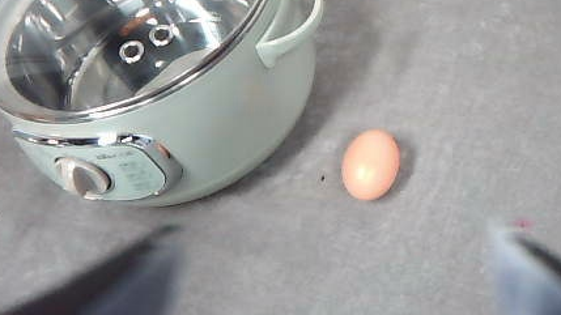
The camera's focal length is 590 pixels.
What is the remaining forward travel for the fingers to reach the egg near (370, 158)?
29.1 centimeters
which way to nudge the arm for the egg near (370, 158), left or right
right
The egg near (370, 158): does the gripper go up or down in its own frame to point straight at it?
down
